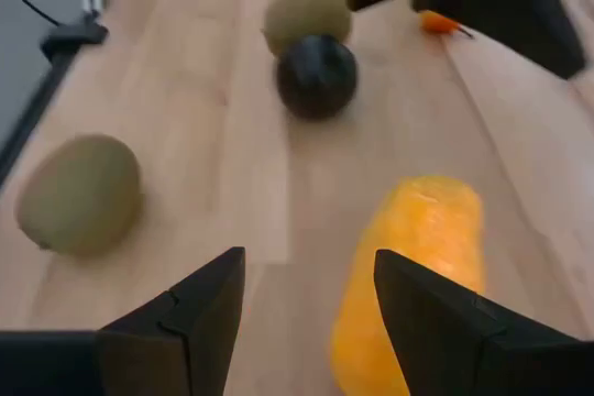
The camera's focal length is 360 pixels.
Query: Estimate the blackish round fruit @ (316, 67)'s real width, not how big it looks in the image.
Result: 5.4cm wide.
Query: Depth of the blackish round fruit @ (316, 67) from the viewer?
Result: It's about 22.9cm away.
